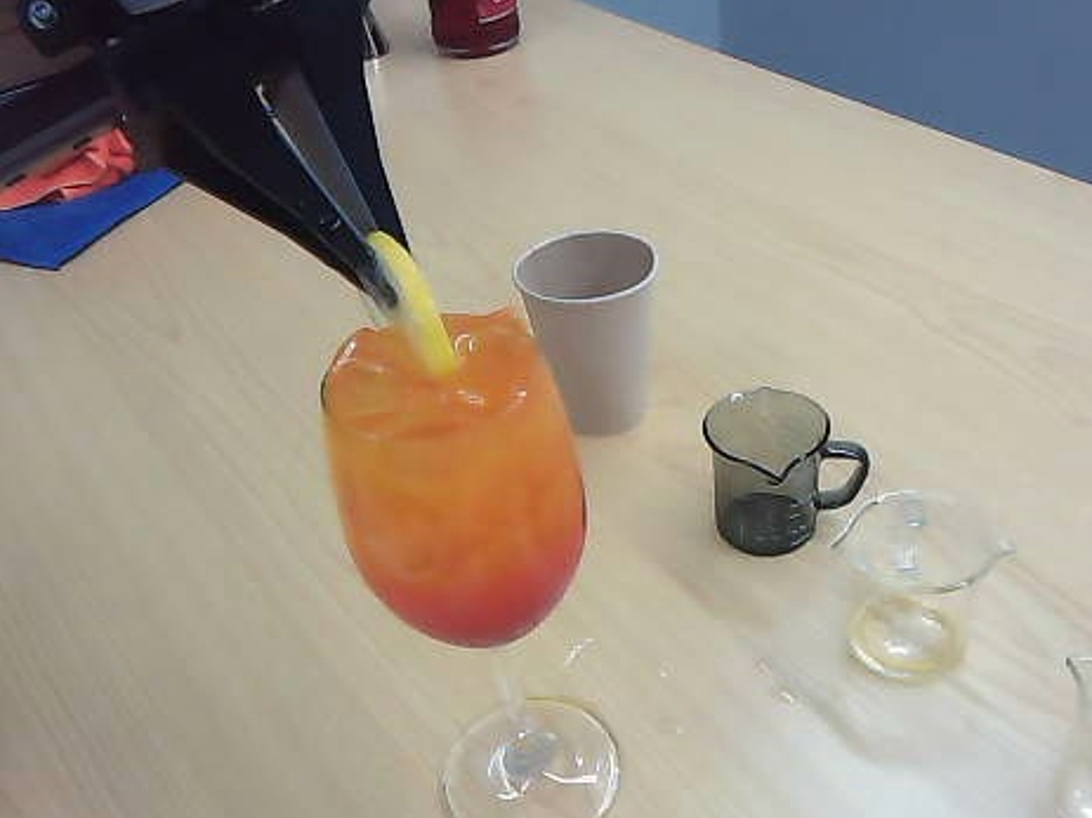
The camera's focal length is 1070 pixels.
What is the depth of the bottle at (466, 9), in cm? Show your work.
Actual size ≈ 8.5 cm
Opposite edges: (430, 9), (517, 9)
Size in pixels = 517 - 430 = 87 px
Depth = focal length × actual size / size in pixels = 1070 × 8.5 / 87 = 104.5 cm
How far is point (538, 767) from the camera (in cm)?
44.4
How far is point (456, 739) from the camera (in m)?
0.462
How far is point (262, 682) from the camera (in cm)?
49.7
